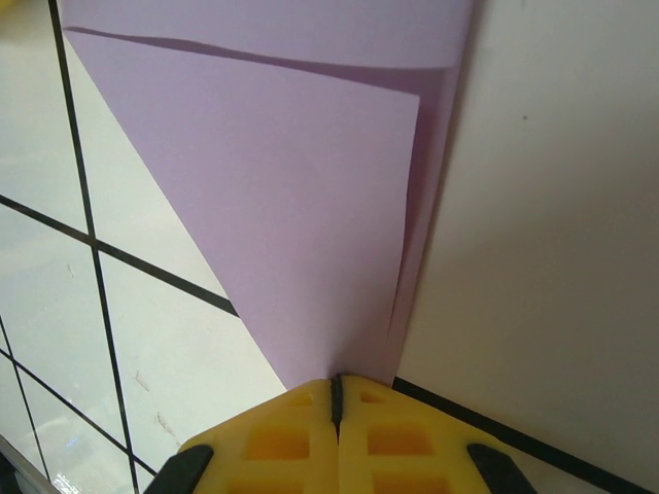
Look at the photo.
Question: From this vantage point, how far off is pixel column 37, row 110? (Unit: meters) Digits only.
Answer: 0.123

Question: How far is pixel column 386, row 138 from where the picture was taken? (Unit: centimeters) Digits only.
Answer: 6.8

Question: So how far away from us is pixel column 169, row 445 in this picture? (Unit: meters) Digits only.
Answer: 0.151

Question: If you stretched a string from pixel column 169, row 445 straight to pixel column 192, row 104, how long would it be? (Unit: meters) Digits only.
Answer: 0.125

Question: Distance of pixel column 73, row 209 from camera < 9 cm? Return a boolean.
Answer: False

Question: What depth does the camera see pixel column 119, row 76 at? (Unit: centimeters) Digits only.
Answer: 9.8

